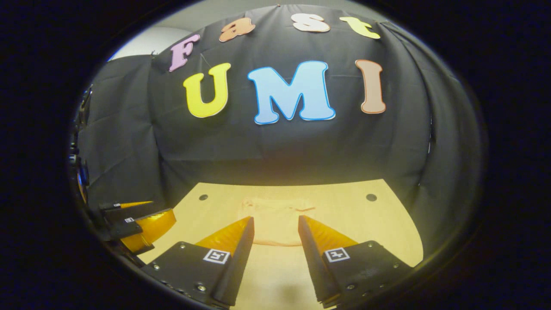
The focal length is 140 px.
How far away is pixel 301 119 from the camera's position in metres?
0.575

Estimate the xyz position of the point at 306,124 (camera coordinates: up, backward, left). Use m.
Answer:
(0.170, -0.582, -0.133)

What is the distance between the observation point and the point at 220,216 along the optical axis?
0.521 meters

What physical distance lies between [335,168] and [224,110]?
650mm

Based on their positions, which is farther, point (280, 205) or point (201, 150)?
point (201, 150)

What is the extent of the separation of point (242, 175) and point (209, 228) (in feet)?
1.244

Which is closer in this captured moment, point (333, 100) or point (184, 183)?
point (333, 100)

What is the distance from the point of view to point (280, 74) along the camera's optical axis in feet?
1.686

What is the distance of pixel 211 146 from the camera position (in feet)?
2.327

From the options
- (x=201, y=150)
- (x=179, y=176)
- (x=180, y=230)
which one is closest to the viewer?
(x=180, y=230)

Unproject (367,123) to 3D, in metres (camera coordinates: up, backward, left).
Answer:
(0.187, -0.524, -0.429)

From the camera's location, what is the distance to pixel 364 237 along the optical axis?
33.1 cm

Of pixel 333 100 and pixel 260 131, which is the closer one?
pixel 333 100

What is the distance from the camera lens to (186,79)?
56.1 centimetres

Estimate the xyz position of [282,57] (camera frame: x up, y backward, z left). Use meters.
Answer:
(0.534, -0.482, -0.028)

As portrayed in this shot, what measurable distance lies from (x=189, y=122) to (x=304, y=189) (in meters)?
0.781

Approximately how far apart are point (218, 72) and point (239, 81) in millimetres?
151

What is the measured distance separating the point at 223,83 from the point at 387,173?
1035 millimetres

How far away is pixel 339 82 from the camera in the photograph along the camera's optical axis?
477 millimetres

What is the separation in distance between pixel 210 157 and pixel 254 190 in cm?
33.3

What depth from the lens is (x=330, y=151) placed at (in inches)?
24.17

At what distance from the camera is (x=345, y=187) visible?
63.7 cm

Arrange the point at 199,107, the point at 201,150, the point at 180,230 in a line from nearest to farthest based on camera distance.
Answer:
the point at 180,230 < the point at 199,107 < the point at 201,150
